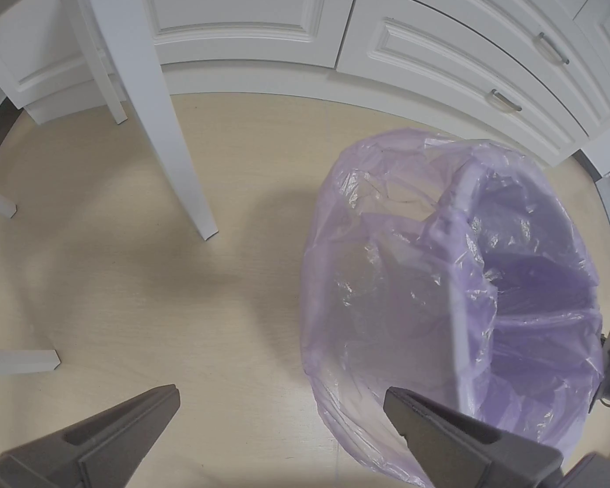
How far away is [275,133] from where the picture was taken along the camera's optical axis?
16.69 inches

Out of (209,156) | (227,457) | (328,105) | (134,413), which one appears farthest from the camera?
(328,105)

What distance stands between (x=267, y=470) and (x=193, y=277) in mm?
295

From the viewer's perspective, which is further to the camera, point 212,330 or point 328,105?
point 328,105

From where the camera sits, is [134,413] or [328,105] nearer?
[134,413]

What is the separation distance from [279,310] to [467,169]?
0.26 meters

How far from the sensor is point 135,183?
336 mm

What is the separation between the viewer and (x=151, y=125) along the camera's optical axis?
134 millimetres

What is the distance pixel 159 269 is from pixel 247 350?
17.6cm

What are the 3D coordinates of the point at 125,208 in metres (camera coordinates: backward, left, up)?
(-0.316, 0.298, 0.070)

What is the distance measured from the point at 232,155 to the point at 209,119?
0.12 m

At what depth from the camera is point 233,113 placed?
1.411 ft

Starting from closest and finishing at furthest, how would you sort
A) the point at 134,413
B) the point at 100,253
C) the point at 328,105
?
the point at 134,413, the point at 100,253, the point at 328,105

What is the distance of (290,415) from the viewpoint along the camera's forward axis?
24.9cm

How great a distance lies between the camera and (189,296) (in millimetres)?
286

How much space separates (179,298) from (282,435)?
0.786 ft

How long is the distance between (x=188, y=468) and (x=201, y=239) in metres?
0.34

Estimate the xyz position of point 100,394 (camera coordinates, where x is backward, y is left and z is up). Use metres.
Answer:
(-0.201, 0.293, -0.207)

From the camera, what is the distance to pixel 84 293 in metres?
0.25

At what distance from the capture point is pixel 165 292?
11.05 inches

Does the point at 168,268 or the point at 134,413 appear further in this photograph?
the point at 168,268

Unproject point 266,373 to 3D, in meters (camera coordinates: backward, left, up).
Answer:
(-0.267, 0.049, -0.170)

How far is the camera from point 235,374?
0.26 metres
